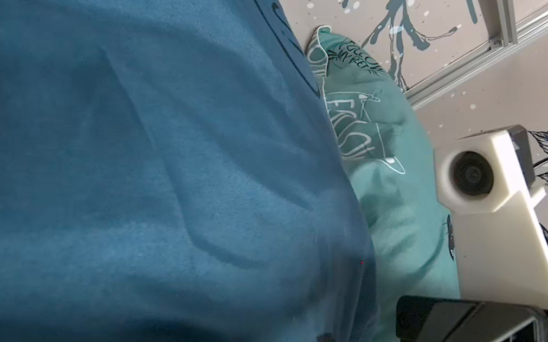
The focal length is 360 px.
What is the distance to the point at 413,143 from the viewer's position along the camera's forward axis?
19.50 inches

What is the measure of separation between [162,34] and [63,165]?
0.07 meters

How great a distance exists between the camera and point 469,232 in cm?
13.9

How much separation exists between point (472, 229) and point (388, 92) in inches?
19.30

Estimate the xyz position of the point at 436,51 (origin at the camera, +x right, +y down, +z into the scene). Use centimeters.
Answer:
(38.2, -26.7, 79.9)

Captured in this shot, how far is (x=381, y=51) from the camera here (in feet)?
2.56

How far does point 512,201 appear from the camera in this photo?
124 millimetres

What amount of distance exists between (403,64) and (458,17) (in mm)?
151

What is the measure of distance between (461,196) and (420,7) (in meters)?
0.68

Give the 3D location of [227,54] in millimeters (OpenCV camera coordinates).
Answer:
(-19, -51, 181)

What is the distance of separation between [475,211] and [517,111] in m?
0.77

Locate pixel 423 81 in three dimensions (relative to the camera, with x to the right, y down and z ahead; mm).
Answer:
(381, -217, 874)

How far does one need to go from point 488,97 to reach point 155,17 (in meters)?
0.84

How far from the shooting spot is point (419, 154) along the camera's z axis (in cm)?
49.3

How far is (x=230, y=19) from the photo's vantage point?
19.2 cm

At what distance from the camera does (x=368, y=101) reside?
55.2 cm

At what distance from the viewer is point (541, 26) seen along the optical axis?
72.1 cm

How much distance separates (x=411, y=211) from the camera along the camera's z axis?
411mm
